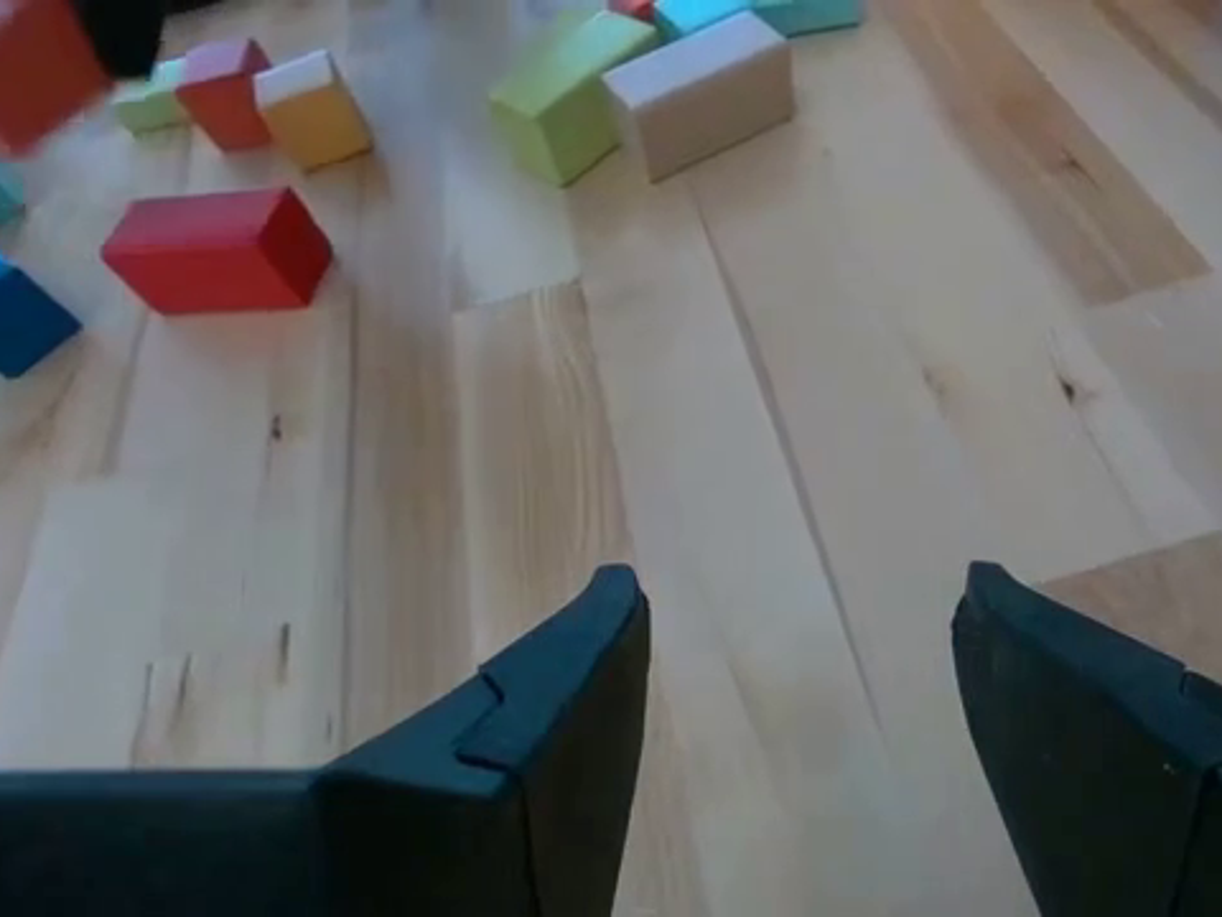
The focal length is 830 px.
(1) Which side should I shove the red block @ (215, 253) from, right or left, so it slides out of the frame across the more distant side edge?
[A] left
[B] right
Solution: A
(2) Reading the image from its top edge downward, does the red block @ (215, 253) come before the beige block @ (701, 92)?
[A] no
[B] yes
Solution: A
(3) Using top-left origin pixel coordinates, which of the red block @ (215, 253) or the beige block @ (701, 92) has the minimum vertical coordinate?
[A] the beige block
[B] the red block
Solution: A
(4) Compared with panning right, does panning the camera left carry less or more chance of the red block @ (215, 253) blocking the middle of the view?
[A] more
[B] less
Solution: A
